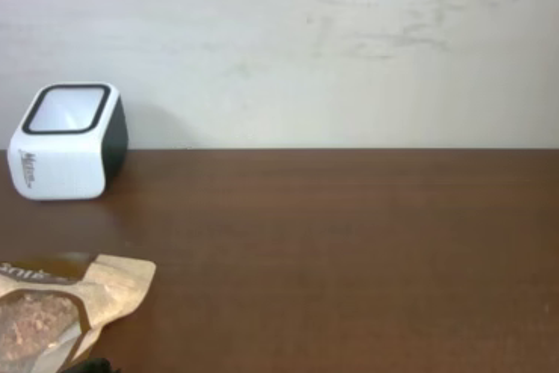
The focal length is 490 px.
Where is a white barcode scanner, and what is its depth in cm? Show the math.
Location: (68, 145)
Endpoints: (11, 141), (127, 141)
Apparent size = 127 − 11 = 116 px
True size ≈ 11.6 cm
Distance from the camera = focal length × true size ÷ apparent size = 490 × 11.6 ÷ 116 = 49.0 cm
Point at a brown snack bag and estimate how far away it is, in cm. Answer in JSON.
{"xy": [0, 319], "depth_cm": 29.9}
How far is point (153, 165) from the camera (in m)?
0.584
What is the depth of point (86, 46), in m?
0.567
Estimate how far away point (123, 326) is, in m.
0.347
